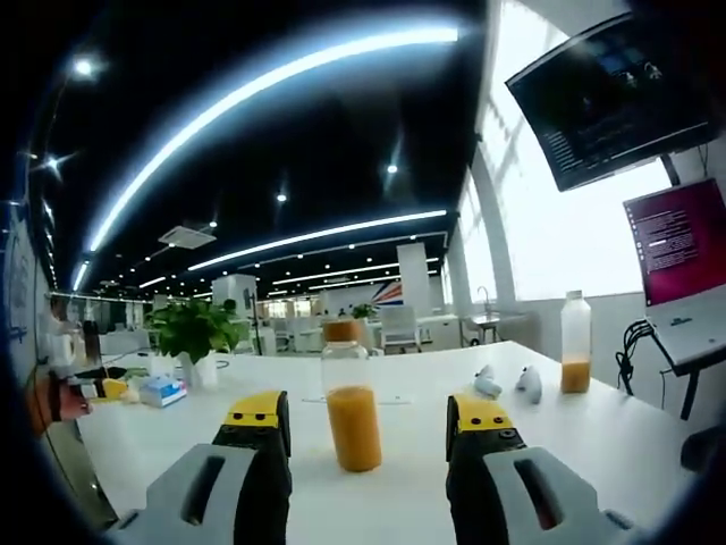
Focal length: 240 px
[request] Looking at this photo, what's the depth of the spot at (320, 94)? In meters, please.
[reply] 1.74
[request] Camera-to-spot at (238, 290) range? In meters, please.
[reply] 4.57
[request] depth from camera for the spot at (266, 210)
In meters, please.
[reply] 3.56
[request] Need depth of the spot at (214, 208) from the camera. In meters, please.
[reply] 3.08
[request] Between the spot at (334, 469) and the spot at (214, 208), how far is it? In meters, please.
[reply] 4.00
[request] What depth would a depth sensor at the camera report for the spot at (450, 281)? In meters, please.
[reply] 4.82
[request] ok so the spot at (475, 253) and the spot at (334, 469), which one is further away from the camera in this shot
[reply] spot at (475, 253)
